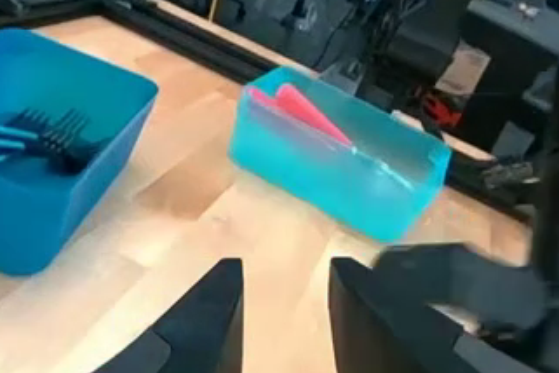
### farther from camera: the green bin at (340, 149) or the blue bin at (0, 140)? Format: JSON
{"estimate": "green bin"}

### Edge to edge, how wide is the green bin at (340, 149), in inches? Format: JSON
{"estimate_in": 7.0}

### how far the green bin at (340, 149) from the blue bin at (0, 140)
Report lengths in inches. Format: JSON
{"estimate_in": 10.2}

